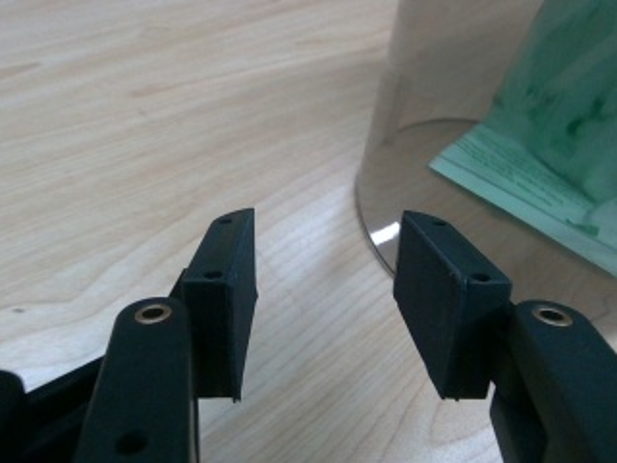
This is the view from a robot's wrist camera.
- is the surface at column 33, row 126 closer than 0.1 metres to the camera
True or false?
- false
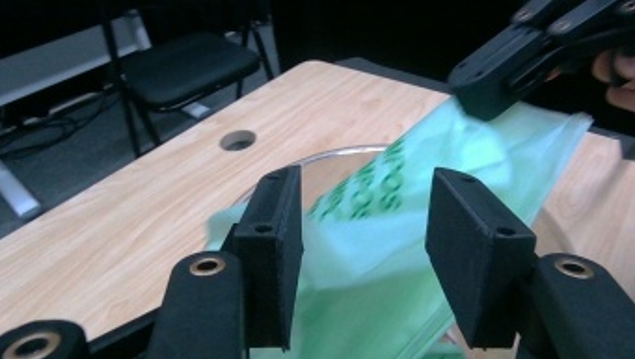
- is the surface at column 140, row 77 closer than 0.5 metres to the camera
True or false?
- false
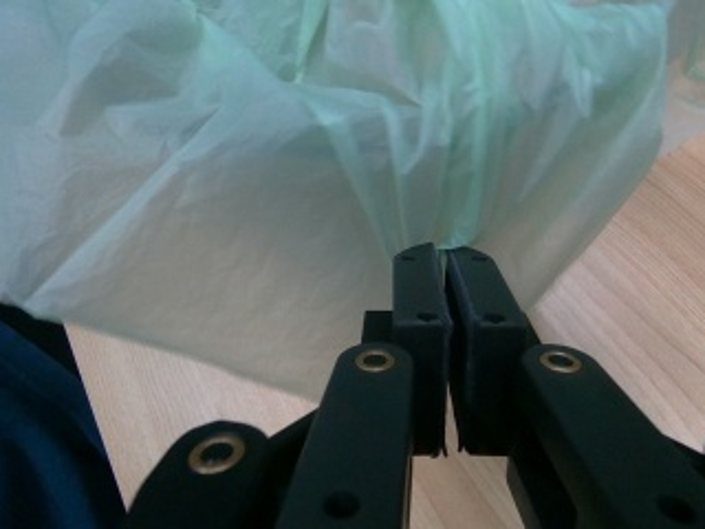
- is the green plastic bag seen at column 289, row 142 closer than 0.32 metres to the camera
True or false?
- true
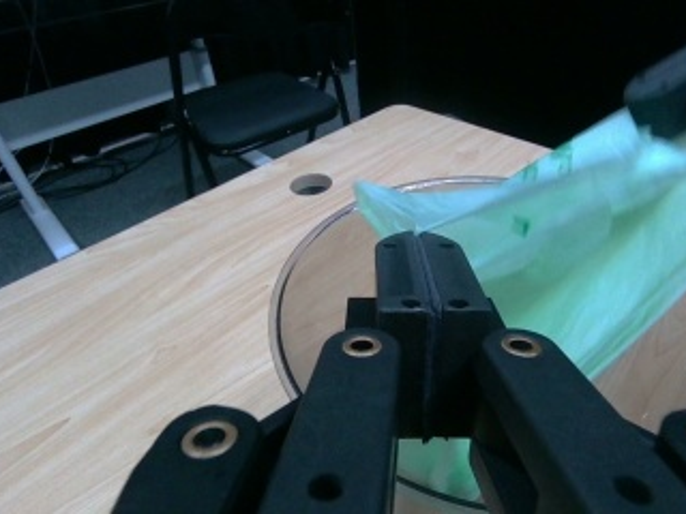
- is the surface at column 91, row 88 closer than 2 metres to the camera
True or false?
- true
